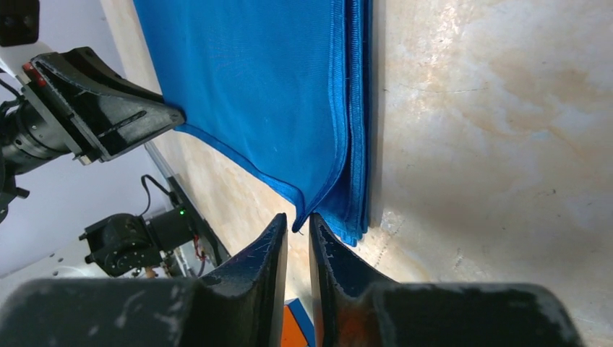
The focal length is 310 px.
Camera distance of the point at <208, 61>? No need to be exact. 0.22 meters
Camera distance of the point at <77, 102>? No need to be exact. 0.27 meters
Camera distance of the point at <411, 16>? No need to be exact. 0.09 meters
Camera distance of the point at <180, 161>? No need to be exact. 0.47 meters
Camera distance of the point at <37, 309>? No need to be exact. 0.03 meters
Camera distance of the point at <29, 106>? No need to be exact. 0.28 meters
